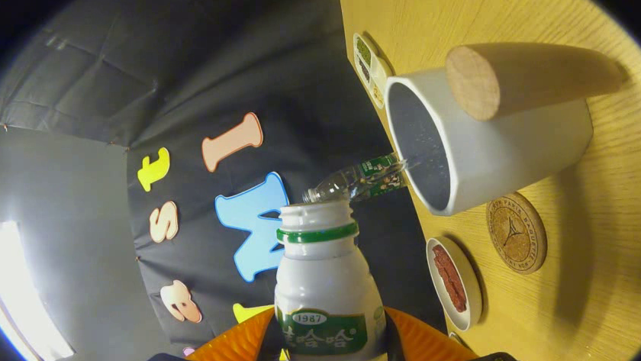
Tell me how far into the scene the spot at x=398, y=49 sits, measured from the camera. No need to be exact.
The depth is 12 in.
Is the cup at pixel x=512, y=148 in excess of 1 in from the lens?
Yes.
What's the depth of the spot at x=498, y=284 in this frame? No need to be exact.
It's 8 in away.
